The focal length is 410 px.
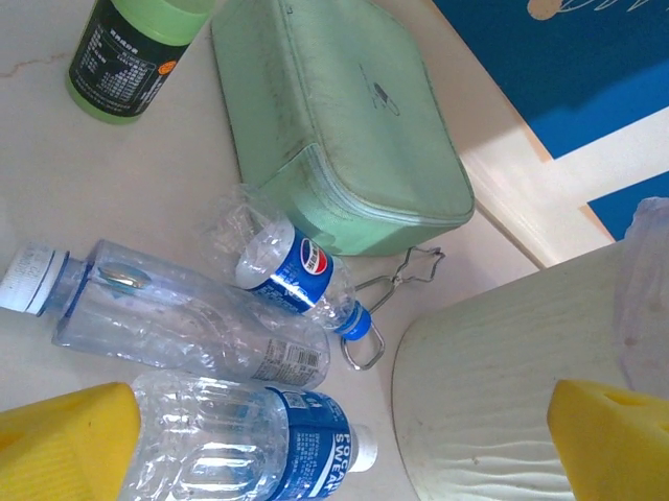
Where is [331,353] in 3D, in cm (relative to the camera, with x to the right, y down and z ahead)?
(-0.3, 8.6, 34.1)

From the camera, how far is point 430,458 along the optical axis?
331mm

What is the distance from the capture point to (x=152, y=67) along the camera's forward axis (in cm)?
23.5

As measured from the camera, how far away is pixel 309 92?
11.68 inches

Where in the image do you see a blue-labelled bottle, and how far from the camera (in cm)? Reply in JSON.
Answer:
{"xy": [261, 444], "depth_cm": 20.7}

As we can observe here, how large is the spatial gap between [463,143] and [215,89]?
397 millimetres

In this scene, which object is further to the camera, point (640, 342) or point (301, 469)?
point (640, 342)

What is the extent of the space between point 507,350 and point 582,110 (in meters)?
0.41

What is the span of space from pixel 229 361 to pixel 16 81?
20.7cm

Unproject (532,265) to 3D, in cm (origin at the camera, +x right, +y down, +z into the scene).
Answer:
(36.9, 2.9, 76.4)

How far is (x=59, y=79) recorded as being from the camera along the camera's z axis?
0.849 ft

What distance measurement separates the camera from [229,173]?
33.0 centimetres

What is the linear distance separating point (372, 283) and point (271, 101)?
0.633 ft

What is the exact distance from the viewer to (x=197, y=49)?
1.160 ft

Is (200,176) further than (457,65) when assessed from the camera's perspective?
No

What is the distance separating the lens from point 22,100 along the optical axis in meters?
0.24

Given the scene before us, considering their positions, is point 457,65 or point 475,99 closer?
point 457,65

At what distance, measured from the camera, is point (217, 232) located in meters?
0.25

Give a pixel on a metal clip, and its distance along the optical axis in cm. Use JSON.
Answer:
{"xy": [396, 281], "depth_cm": 42.0}
